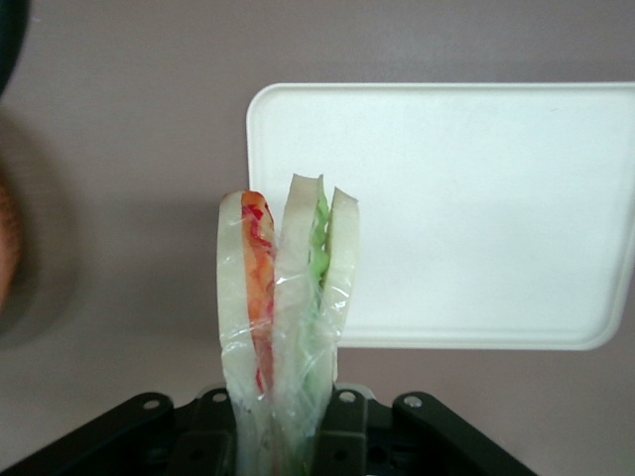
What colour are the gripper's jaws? Black
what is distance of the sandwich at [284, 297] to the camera About 134 mm
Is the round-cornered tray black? No, it's white
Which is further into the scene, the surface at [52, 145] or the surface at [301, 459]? The surface at [52, 145]
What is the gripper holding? A wrapped sandwich
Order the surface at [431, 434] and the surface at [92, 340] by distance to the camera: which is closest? The surface at [431, 434]
